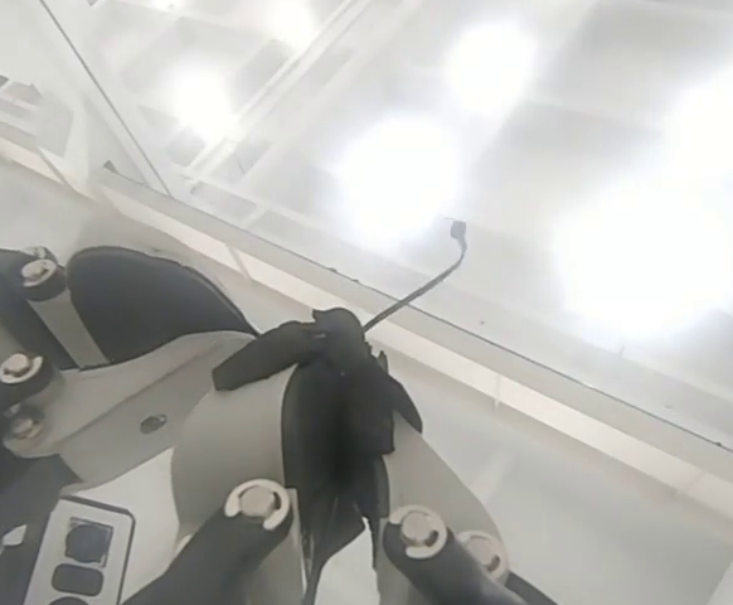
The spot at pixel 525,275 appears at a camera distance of 494.1 centimetres.
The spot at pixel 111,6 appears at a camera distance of 640.6 centimetres.
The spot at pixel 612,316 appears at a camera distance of 471.3 centimetres.
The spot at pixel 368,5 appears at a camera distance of 609.5 centimetres.
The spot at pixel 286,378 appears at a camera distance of 11.1 centimetres.
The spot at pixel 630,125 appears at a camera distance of 500.9 centimetres.
